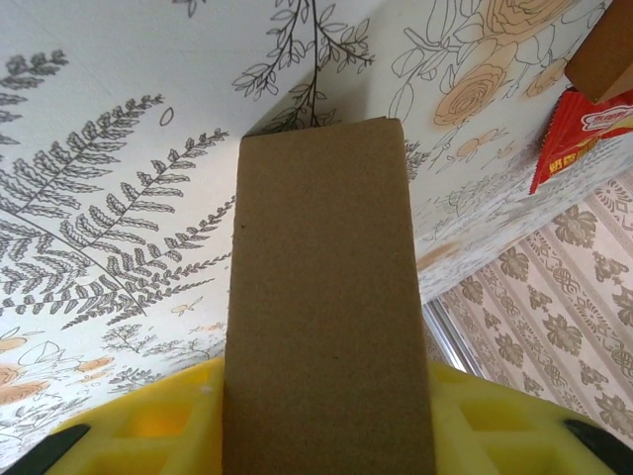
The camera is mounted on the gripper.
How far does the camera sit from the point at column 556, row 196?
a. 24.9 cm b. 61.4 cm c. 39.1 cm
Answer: c
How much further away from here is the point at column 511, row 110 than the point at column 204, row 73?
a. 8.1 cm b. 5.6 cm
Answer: a
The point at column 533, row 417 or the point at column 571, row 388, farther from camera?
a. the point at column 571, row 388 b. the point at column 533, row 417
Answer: a
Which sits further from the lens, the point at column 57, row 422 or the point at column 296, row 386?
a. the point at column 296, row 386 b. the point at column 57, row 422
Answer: b
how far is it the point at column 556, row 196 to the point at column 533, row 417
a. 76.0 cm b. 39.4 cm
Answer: b
